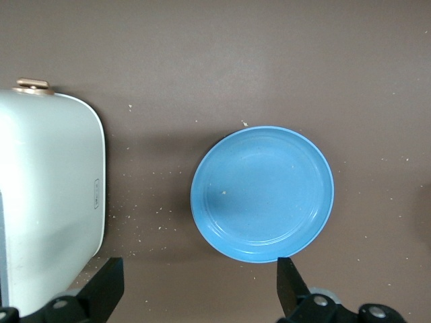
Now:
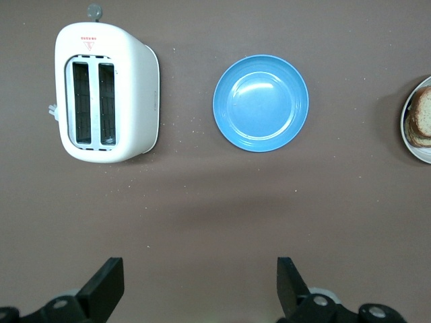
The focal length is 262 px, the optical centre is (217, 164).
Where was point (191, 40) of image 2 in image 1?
[158, 93]
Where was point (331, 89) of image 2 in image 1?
[362, 172]
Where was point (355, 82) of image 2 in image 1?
[394, 163]
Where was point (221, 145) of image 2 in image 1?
[201, 246]
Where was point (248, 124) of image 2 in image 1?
[243, 220]
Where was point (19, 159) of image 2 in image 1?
out of view
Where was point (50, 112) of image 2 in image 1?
out of view
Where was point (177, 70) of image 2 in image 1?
[135, 138]
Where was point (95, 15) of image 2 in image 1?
out of view
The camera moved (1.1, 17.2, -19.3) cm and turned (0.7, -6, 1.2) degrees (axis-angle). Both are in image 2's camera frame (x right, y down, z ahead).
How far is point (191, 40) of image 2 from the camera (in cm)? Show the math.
Match in image 1: (158, 93)
Lens distortion: small
Without the rotation = (158, 93) rotated by (-0.7, 6, -1.2) degrees = (185, 99)
Parallax in y = 99 − 40 = 59 px
Pixels from centre = 99 − 164 = -65 px
Depth = (focal length × move down − pixels from centre × move ahead) ÷ parallax = (262 × 17.2 − (-65) × (-19.3)) ÷ 59 = (4506.4 − 1254.5) ÷ 59 = 3251.9 ÷ 59 = 55.1 cm
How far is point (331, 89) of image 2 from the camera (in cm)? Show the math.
Match in image 1: (362, 172)
Lens distortion: small
Without the rotation = (362, 172) rotated by (-0.7, 6, -1.2) degrees = (400, 172)
Parallax in y = 172 − 89 = 83 px
Pixels from centre = 172 − 164 = 8 px
Depth = (focal length × move down − pixels from centre × move ahead) ÷ parallax = (262 × 17.2 − 8 × (-19.3)) ÷ 83 = (4506.4 − (-154.4)) ÷ 83 = 4660.8 ÷ 83 = 56.2 cm
